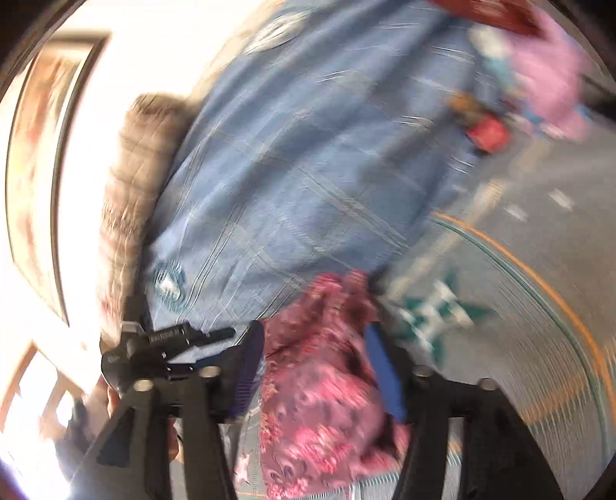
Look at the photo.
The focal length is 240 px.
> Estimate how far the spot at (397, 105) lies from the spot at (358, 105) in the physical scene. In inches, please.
Roughly 2.1 in.
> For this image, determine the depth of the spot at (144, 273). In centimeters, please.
Around 50.7 cm.
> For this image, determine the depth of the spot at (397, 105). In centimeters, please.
I'd estimate 25.0 cm.
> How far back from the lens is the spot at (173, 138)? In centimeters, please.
I'd say 33.6 cm.
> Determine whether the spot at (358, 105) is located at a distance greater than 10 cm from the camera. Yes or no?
yes
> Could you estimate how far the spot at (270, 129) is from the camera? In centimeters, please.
Maybe 30.4 cm.
